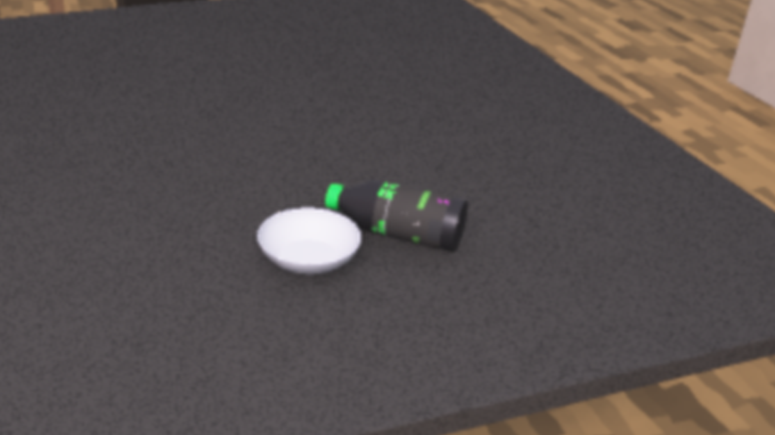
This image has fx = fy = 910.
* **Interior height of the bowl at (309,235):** 28 mm
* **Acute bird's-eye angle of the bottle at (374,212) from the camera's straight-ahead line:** 73°
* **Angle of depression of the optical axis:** 31°
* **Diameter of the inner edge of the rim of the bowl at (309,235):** 113 mm
